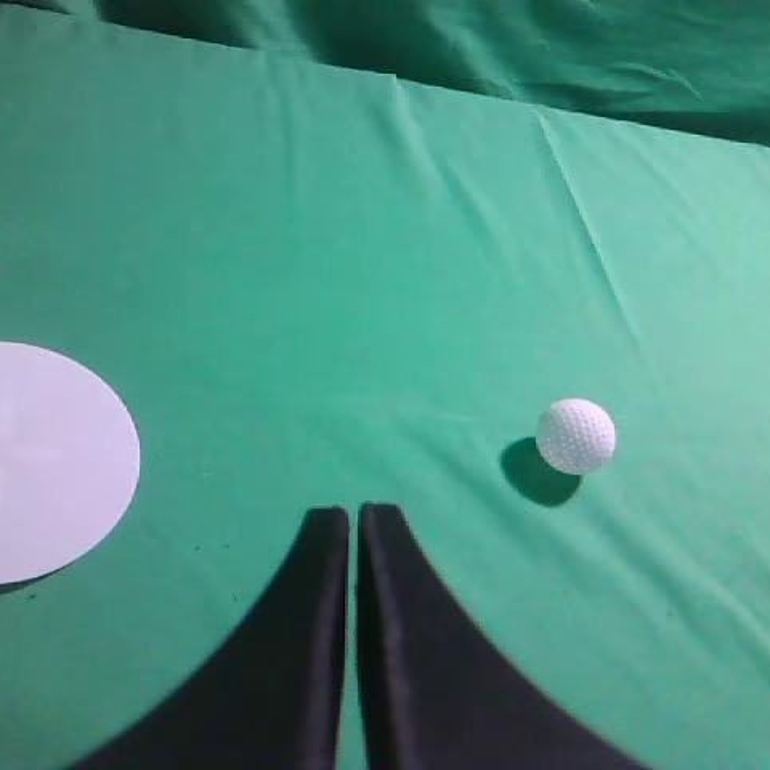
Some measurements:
### Should the hand be moved left or right to match up with the golf ball? Reply in plain English.
Hmm, right.

